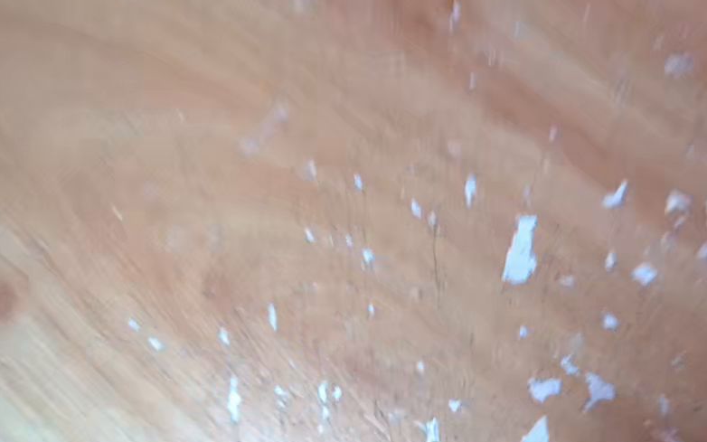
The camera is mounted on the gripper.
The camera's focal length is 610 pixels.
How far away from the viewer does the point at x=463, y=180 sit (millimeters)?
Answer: The point at x=463, y=180 has a depth from the camera of 193 mm.
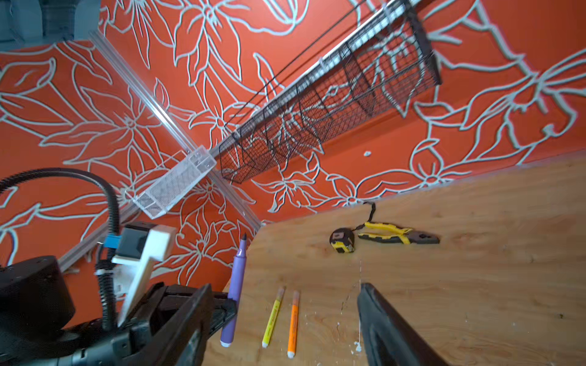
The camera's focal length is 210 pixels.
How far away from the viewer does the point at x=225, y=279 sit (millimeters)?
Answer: The point at x=225, y=279 has a depth from the camera of 849 mm.
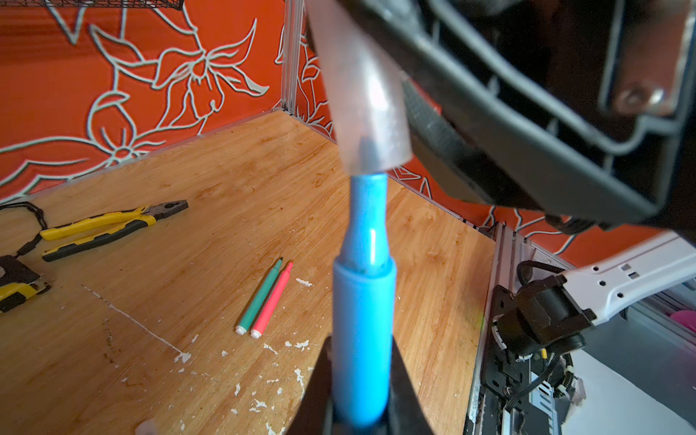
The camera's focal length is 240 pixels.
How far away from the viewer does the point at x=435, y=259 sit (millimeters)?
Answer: The point at x=435, y=259 has a depth from the camera of 514 mm.
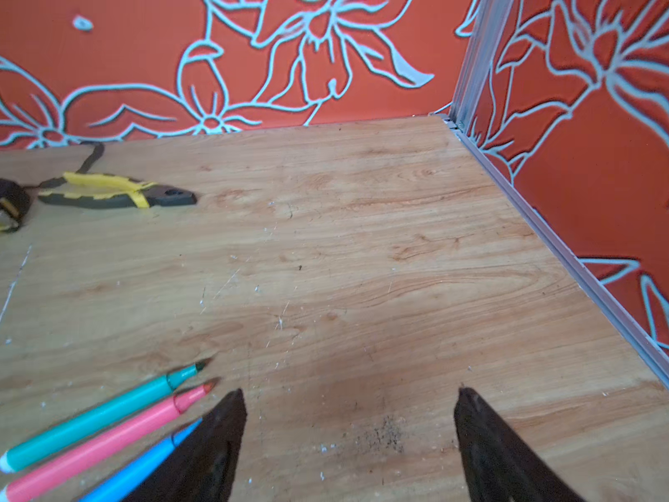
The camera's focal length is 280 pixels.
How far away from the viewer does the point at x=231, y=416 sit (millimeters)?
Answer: The point at x=231, y=416 has a depth from the camera of 86 mm.
